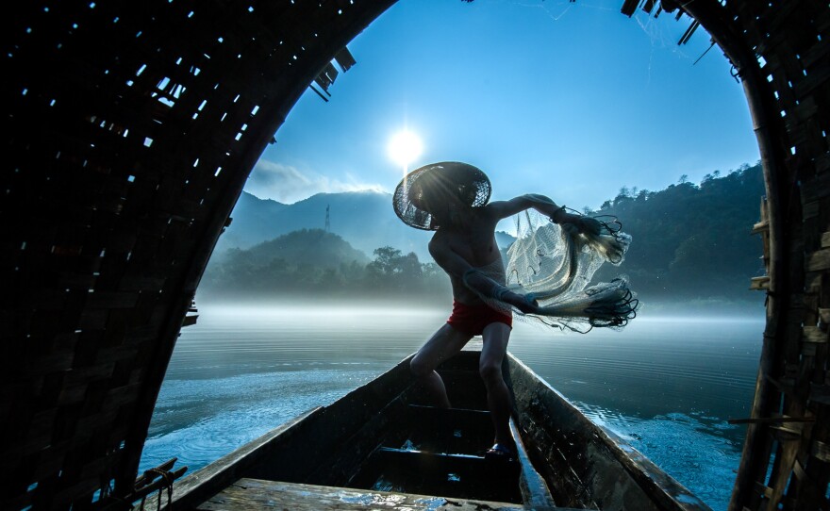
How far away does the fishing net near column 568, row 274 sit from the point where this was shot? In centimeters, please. 227.8
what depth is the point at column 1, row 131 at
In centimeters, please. 99.7
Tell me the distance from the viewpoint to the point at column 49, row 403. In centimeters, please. 111.5
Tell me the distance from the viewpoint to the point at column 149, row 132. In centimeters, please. 121.0
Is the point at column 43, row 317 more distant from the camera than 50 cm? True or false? true
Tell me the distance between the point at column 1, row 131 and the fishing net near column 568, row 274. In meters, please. 2.304
